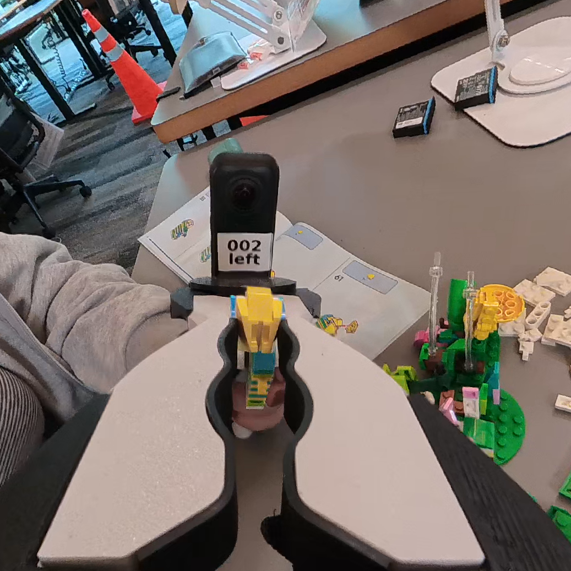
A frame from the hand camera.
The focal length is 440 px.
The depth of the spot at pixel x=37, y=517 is sixty-two millimetres.
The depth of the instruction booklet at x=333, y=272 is four hundred twenty-two millimetres.
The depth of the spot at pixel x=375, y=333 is three hundred fifty-six millimetres.
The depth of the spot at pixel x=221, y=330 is one hundred sixteen millimetres.
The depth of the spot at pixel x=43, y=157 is three thousand fifty-nine millimetres.
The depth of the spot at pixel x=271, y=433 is three hundred eighteen millimetres.
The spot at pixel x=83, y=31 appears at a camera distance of four thousand eight hundred fifty-six millimetres.
